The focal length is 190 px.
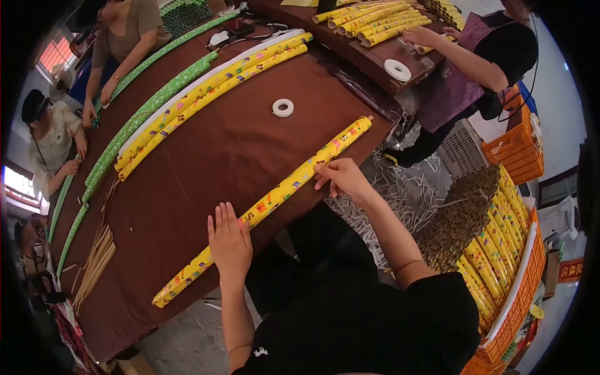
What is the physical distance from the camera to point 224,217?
1.202ft

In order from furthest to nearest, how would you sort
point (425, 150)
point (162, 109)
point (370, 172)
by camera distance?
point (370, 172), point (425, 150), point (162, 109)

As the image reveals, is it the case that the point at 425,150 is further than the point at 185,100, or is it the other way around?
the point at 425,150

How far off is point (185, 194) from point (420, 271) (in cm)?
50.3

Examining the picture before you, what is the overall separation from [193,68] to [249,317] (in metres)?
0.72

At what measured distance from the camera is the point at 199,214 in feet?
1.22

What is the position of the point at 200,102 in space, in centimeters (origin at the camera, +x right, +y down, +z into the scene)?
(-26.6, -23.1, 43.1)

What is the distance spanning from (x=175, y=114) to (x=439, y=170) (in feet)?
5.53

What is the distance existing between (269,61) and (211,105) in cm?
21.0

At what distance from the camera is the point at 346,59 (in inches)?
19.04

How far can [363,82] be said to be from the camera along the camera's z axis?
481mm

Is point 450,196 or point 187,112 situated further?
point 450,196

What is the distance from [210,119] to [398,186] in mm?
1197

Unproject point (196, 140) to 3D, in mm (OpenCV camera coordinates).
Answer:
(-264, -122, 429)

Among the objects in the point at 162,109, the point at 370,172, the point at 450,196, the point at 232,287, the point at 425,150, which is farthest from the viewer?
the point at 370,172

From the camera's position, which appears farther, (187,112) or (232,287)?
(187,112)

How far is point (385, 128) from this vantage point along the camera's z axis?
0.46 metres

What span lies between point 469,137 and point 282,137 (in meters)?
1.39

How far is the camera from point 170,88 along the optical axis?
443 millimetres

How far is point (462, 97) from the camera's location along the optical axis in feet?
1.55

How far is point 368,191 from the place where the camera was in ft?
1.14

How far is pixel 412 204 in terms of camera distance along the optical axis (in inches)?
46.54

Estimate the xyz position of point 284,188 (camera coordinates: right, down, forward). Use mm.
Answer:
(-30, 1, 381)
